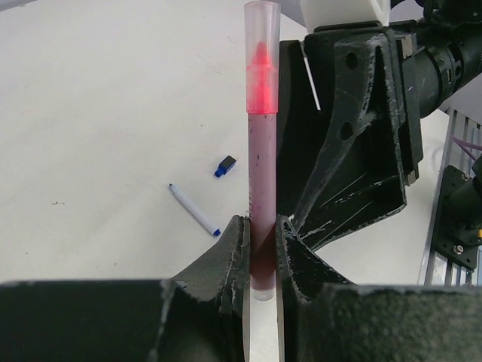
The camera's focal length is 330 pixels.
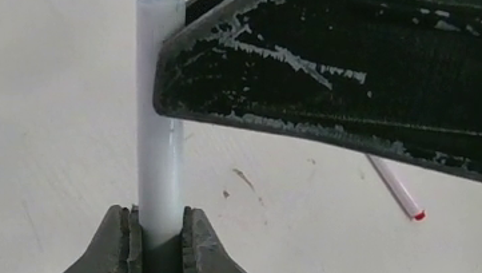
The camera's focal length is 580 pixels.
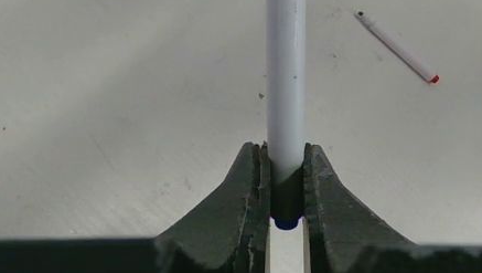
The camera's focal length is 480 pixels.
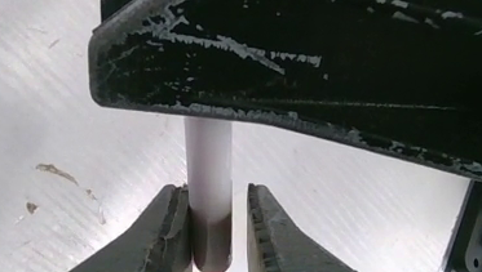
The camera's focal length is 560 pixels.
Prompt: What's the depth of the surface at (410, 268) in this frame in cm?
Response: 34.6

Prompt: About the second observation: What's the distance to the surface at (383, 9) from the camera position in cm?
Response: 9.3

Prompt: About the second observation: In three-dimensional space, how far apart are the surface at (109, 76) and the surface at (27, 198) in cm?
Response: 7.5

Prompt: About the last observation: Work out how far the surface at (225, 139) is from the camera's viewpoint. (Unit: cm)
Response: 11.0

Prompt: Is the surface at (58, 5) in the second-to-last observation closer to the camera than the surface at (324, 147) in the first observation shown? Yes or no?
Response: no

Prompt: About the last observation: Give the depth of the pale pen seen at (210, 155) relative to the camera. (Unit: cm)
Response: 11.0

